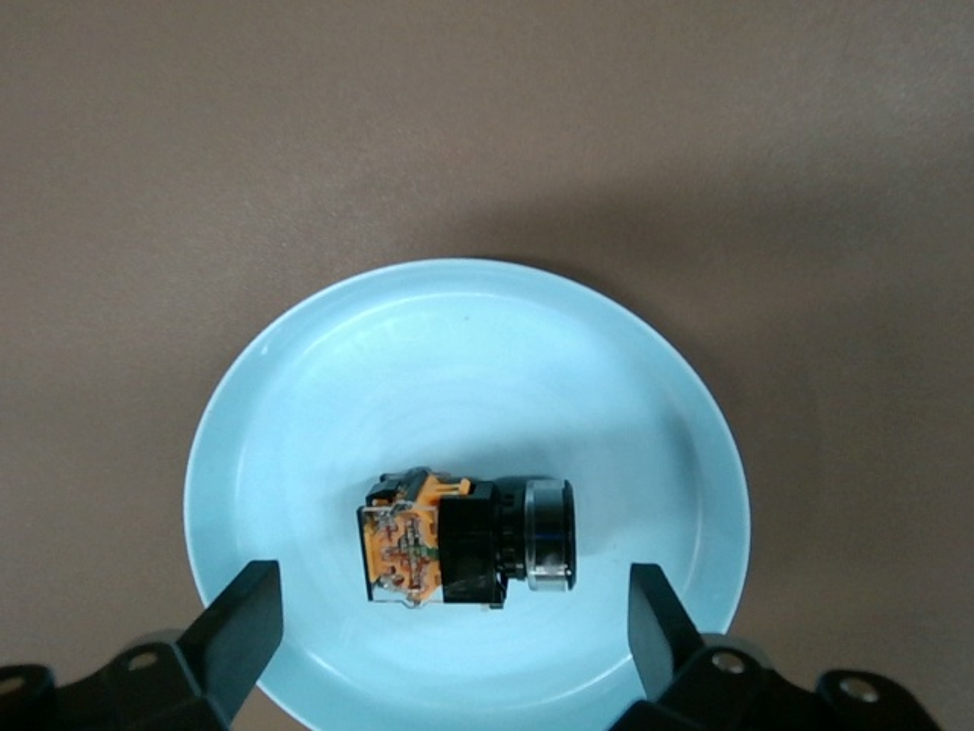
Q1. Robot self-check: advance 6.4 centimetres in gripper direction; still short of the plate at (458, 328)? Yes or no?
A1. No

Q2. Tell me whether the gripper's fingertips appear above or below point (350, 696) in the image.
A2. Above.

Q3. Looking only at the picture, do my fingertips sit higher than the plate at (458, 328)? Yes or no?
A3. No.

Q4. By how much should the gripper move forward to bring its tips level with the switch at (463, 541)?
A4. Roughly 0.6 inches.

